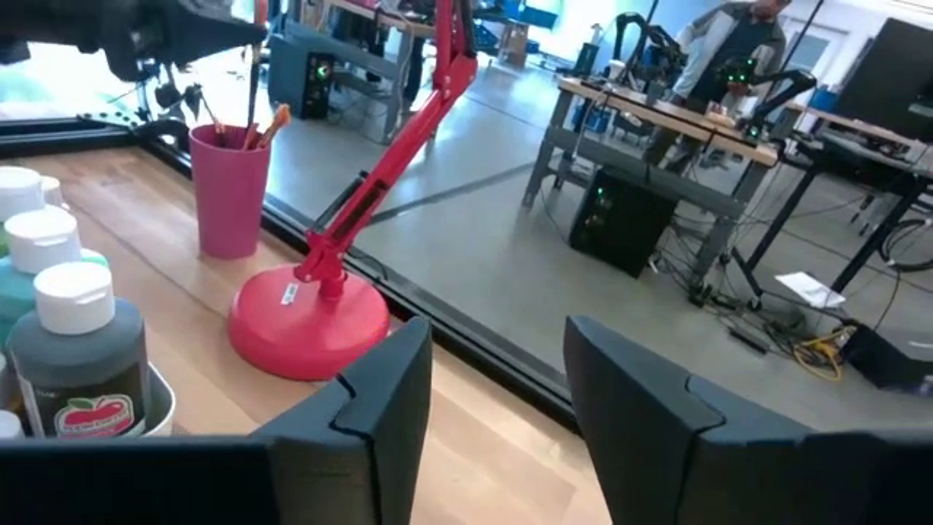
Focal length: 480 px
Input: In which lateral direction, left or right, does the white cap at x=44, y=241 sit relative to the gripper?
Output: Left, as far as I can tell.
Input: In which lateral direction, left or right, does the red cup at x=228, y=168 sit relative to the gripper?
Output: Left, as far as I can tell.
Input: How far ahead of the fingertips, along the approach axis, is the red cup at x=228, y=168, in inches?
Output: Roughly 14.4 in ahead of the tips.
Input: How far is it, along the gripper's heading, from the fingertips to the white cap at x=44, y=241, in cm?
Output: About 11.9 cm.
